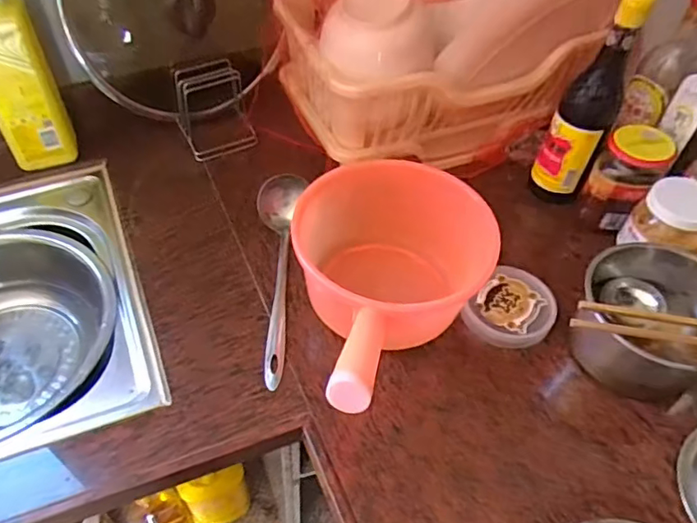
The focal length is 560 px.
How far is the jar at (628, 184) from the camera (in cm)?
68.6
